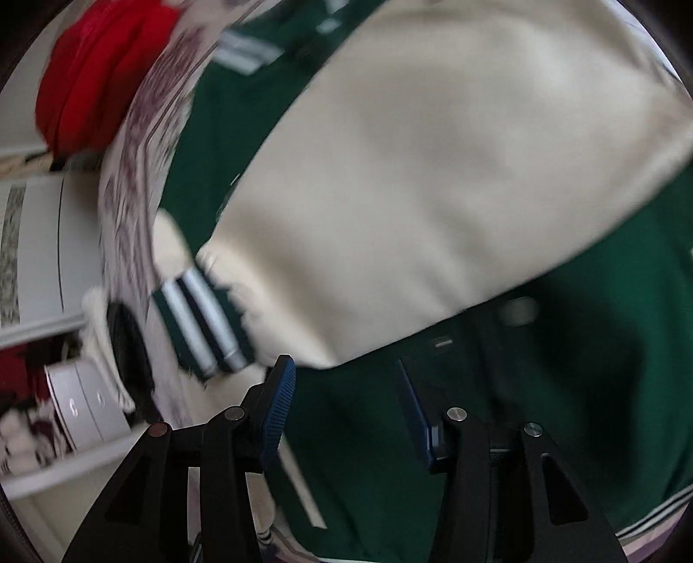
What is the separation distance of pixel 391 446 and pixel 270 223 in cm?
14.6

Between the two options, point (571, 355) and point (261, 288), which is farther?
point (261, 288)

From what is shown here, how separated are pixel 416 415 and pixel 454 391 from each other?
0.04 m

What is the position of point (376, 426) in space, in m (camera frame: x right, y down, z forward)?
(0.016, 0.075, 0.134)

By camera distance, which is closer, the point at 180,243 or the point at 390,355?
the point at 390,355

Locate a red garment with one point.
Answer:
(100,73)

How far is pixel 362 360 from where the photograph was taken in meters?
0.13

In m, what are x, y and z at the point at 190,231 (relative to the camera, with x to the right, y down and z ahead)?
(-0.136, -0.052, 0.194)

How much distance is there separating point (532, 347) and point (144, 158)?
1.477 feet

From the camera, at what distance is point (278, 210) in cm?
14.1

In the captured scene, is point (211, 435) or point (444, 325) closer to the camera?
point (211, 435)

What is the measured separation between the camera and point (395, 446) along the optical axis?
130mm

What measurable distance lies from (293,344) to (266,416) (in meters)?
0.07

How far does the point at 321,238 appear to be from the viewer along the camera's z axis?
0.13m

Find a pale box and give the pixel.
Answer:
[87, 411]

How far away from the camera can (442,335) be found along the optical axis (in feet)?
0.36

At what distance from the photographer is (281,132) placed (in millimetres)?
132

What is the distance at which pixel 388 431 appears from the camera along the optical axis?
131mm

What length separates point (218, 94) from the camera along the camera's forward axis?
161 millimetres

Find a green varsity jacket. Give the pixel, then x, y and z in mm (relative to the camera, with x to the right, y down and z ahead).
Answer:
(563,346), at (91, 23, 83)
